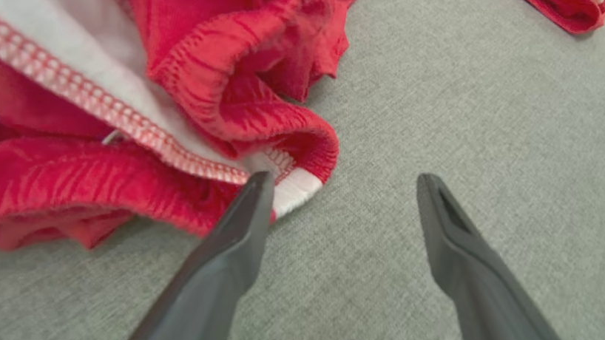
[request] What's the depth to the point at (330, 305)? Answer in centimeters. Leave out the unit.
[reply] 12.2
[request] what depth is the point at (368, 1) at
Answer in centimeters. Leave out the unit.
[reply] 23.6
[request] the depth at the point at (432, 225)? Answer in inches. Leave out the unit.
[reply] 3.5
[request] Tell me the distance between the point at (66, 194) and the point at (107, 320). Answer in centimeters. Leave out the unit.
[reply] 3.9
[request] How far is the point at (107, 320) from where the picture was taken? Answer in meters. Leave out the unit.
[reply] 0.109
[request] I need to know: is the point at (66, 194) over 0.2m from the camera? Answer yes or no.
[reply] no
